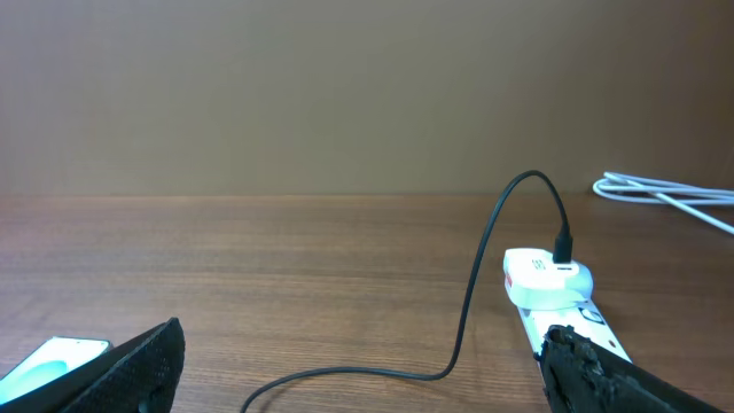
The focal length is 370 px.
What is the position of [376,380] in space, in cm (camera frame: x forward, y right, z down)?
(30.3, 1.1, 14.3)

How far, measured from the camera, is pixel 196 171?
65.8 centimetres

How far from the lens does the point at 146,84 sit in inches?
23.49

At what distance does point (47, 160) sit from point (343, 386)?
0.713 metres

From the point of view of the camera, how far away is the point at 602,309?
364 mm

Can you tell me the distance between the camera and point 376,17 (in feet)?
1.727

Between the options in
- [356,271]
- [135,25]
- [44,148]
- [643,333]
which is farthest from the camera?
[44,148]

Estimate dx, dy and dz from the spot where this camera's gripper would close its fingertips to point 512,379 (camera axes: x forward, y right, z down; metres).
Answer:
(0.202, 0.120, 0.105)

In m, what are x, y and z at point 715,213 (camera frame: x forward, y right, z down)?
(0.524, 0.501, 0.012)

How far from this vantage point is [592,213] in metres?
0.542

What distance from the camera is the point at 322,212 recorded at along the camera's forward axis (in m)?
0.587

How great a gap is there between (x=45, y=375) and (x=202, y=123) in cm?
41.4

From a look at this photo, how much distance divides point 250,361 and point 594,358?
0.308 m

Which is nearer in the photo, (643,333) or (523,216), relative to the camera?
(643,333)

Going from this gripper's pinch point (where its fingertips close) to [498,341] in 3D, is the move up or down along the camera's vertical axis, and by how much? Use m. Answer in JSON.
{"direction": "down", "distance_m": 0.087}

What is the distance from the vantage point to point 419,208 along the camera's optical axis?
1.919ft

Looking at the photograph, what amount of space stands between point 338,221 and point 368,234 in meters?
0.059

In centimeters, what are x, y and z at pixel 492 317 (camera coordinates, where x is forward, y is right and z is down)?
(36.1, 12.6, 10.9)

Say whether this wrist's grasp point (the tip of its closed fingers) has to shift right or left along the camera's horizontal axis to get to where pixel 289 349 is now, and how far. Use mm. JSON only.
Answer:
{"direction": "left", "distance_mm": 67}

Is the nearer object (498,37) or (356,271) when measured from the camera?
(356,271)

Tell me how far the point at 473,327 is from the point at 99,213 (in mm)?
623

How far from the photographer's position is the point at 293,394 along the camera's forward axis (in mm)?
294

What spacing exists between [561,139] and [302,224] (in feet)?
1.391

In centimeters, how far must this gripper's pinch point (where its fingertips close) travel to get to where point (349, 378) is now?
23.7

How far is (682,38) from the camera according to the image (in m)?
0.506

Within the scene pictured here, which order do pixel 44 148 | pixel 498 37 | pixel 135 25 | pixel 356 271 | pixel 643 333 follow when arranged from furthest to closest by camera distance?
pixel 44 148, pixel 135 25, pixel 498 37, pixel 356 271, pixel 643 333

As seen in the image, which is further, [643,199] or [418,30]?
[643,199]
